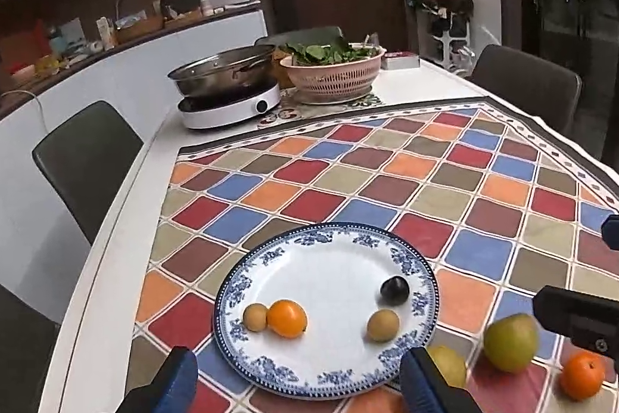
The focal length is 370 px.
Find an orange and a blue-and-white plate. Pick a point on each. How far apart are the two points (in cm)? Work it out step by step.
Orange: at (284, 317), depth ≈ 32.1 cm
Blue-and-white plate: at (333, 269), depth ≈ 38.9 cm
Offset across the image ≈ 6.5 cm
Depth offset = 38.9 - 32.1 = 6.8 cm
Total distance = sqrt(offset across the image^2 + depth offset^2) = sqrt(6.5^2 + 6.8^2) = 9.4 cm
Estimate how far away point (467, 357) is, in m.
0.28
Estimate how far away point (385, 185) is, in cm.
50.2
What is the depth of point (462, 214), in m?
0.43
